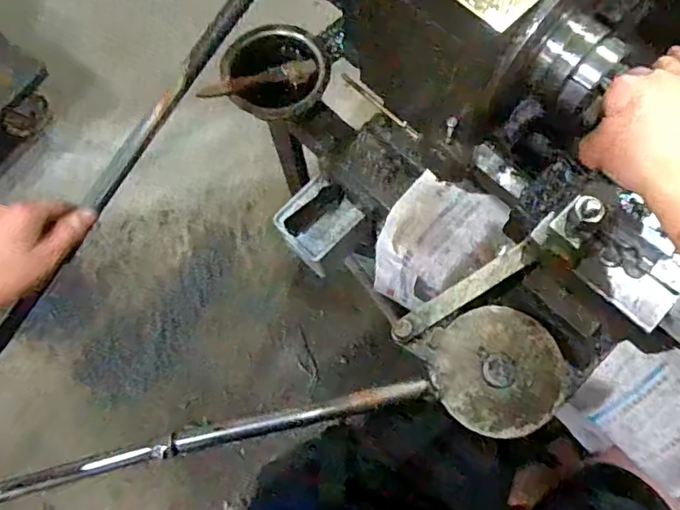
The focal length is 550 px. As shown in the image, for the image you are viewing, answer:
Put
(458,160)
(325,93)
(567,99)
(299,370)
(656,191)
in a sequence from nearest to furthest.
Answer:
(656,191), (567,99), (458,160), (325,93), (299,370)

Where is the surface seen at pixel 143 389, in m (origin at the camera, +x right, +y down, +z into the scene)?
(-0.497, 0.336, 1.404)

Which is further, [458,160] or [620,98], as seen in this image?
[458,160]

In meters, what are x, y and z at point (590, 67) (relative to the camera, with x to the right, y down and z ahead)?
(0.200, -0.150, 0.427)

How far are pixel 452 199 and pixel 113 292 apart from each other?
1082mm

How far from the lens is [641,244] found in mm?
418

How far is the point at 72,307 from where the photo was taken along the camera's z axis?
1418 millimetres

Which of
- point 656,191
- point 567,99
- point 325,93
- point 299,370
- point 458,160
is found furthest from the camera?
point 299,370

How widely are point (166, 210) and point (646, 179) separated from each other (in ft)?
4.337

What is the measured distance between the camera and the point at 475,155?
541mm

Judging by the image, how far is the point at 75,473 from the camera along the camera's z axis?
45.8 centimetres

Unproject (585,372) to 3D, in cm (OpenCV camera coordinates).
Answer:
(20.5, 9.7, 46.0)

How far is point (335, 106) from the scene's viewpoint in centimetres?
67.5

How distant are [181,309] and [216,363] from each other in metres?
0.168

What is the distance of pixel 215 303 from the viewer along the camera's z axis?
143.1 cm

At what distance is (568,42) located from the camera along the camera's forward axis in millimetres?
422

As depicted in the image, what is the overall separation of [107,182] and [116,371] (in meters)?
1.084

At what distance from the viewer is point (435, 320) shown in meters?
0.447

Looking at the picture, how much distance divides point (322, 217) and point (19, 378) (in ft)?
3.769

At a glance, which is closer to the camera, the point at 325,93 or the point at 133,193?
the point at 325,93

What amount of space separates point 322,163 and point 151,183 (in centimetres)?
90.3

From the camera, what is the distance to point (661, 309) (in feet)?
1.356
